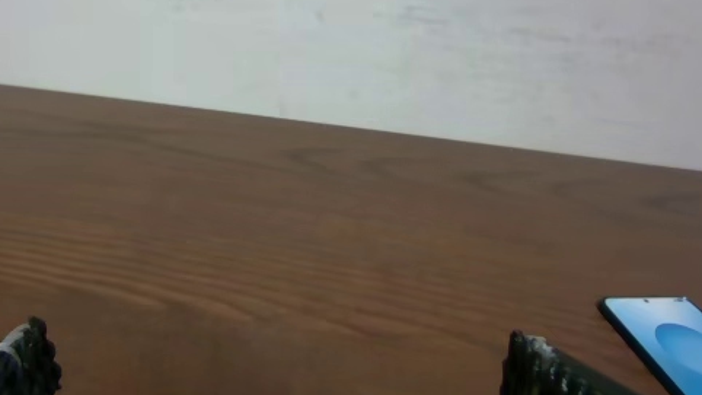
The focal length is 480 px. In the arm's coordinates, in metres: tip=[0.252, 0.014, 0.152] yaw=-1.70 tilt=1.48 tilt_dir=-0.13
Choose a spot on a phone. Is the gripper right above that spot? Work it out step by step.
Phone: at (692, 354)
Where the gripper would land: below the image
Error right in the image ≈ 0.292 m
Error up in the image ≈ 0.153 m
Image right, in the arm's axes = (cos(yaw), sin(yaw)) = (cos(-1.70), sin(-1.70)) = (-0.129, -0.992)
Image up, in the arm's axes = (-sin(yaw), cos(yaw)) = (0.992, -0.129)
Move = error right · image right + error up · image up = 0.292 · (-0.129, -0.992) + 0.153 · (0.992, -0.129) = (0.114, -0.309) m
Goal = tip + move = (0.252, 0.014) + (0.114, -0.309) = (0.366, -0.295) m
Distance to move = √(0.114² + (-0.309)²) = 0.329 m
Lined up (within 0.02 m)? 0.329 ≥ 0.02, so no
